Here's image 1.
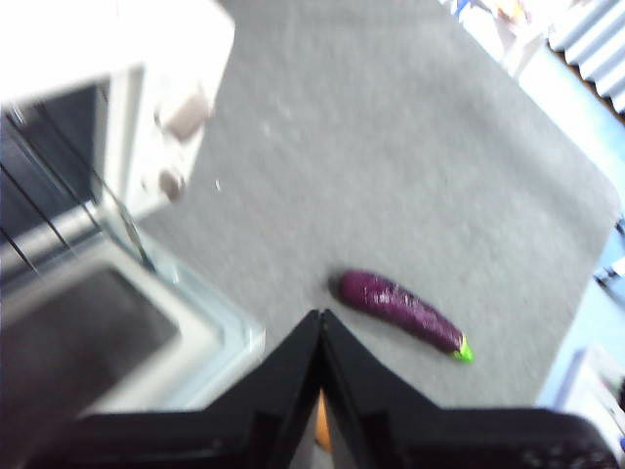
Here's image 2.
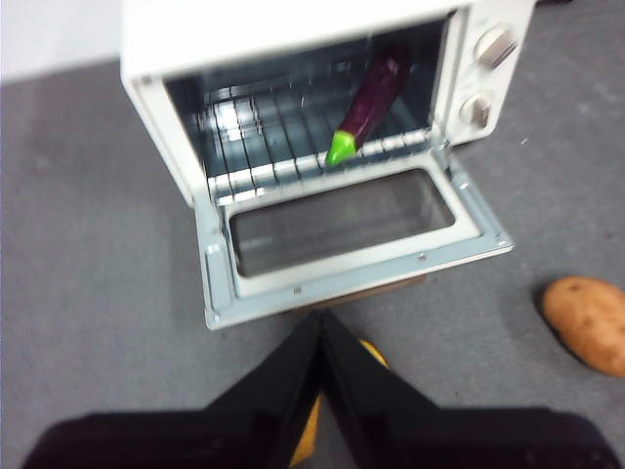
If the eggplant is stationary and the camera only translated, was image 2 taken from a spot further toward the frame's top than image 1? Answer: No.
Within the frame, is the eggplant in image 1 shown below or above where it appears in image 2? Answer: Below.
